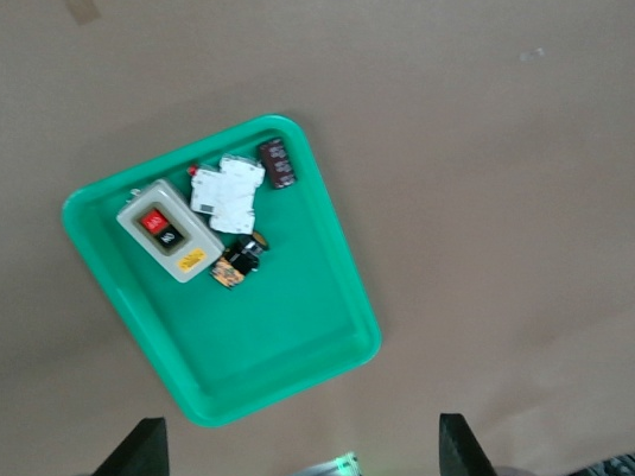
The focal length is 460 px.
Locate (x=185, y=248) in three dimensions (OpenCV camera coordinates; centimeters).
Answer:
(-13.6, 1.1, 47.9)

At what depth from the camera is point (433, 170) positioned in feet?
1.81

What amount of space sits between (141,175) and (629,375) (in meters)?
0.80

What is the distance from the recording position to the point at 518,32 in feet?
1.70

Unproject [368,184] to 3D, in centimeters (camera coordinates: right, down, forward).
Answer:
(6.1, -6.3, 54.4)

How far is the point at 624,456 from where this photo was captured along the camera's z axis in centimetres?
79.0

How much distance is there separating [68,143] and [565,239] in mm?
620

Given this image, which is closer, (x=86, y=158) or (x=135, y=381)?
(x=86, y=158)

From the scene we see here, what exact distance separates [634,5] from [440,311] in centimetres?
43.6

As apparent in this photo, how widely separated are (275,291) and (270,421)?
20.0 cm

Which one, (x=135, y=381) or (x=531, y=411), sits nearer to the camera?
(x=135, y=381)

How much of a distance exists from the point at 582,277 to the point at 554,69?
29.7cm

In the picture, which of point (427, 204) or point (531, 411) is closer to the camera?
point (427, 204)

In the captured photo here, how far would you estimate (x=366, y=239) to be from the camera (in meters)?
0.57

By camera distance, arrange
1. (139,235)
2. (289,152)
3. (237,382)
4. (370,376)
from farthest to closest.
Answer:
(370,376), (237,382), (289,152), (139,235)

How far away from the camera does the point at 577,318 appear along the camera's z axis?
67.0 cm

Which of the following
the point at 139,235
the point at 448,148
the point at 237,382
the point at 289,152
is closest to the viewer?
the point at 139,235

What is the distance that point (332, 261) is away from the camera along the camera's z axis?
0.56 metres

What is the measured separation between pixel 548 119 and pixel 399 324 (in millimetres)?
322

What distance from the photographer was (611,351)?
0.70 meters

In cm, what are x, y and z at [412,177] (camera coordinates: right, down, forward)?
(11.4, -7.3, 55.2)

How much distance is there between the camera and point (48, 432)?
576 mm

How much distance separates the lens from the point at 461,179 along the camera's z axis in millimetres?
564
